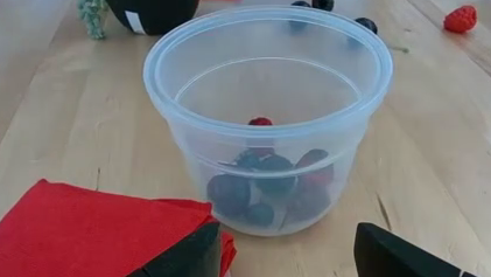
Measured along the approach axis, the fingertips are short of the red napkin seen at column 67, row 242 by 4.7 cm.
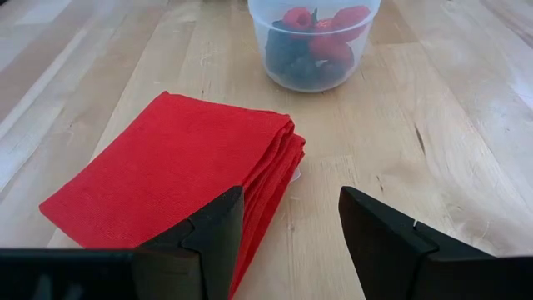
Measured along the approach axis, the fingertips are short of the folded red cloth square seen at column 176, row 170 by 3.8 cm.
